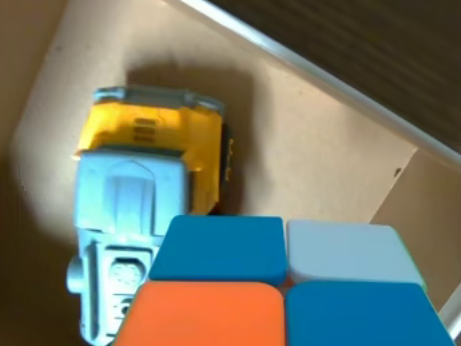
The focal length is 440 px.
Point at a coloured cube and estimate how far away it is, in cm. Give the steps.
Position in the image: (219, 249)
Edges: (162, 246), (285, 251)
Size in pixels = sqrt((285 - 162)^2 + (251 - 246)^2) = 123 px
True size: about 2.4 cm
Distance from the camera = focal length * true size / size in pixels = 440 * 2.4 / 123 = 8.6 cm
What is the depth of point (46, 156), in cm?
21.6
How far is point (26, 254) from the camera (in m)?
0.230
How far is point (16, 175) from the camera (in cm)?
21.7
